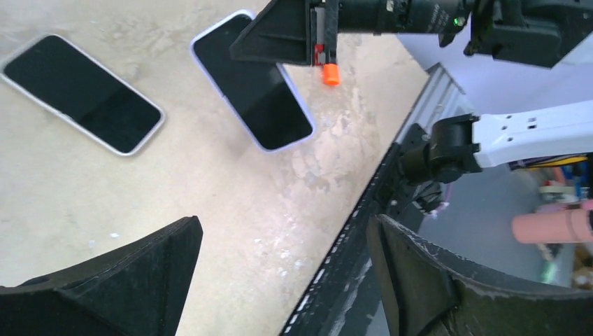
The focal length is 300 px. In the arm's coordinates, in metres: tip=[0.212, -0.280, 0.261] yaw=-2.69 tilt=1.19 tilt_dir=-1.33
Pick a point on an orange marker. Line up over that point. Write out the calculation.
Orange marker: at (332, 73)
Where the gripper would land: (196, 247)
Error right in the image ≈ 0.188 m
Error up in the image ≈ 0.294 m
Image right, in the arm's axes = (cos(yaw), sin(yaw)) = (cos(-2.69), sin(-2.69)) = (-0.900, -0.436)
Image up, in the arm's axes = (-sin(yaw), cos(yaw)) = (0.436, -0.900)
Move = error right · image right + error up · image up = 0.188 · (-0.900, -0.436) + 0.294 · (0.436, -0.900) = (-0.041, -0.347) m
New position = tip + move = (0.212, -0.280) + (-0.041, -0.347) = (0.171, -0.627) m
Distance to move = √((-0.041)² + (-0.347)²) = 0.349 m
Already lined up (within 0.02 m)? 0.349 ≥ 0.02, so no
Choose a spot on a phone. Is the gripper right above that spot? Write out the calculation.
Phone: at (50, 70)
Where the gripper would land: (196, 247)
Error right in the image ≈ -0.175 m
Error up in the image ≈ 0.179 m
Image right, in the arm's axes = (cos(yaw), sin(yaw)) = (cos(-2.69), sin(-2.69)) = (-0.900, -0.436)
Image up, in the arm's axes = (-sin(yaw), cos(yaw)) = (0.436, -0.900)
Move = error right · image right + error up · image up = -0.175 · (-0.900, -0.436) + 0.179 · (0.436, -0.900) = (0.236, -0.085) m
New position = tip + move = (0.212, -0.280) + (0.236, -0.085) = (0.448, -0.365) m
Distance to move = √(0.236² + (-0.085)²) = 0.251 m
Lined up (within 0.02 m)? 0.251 ≥ 0.02, so no
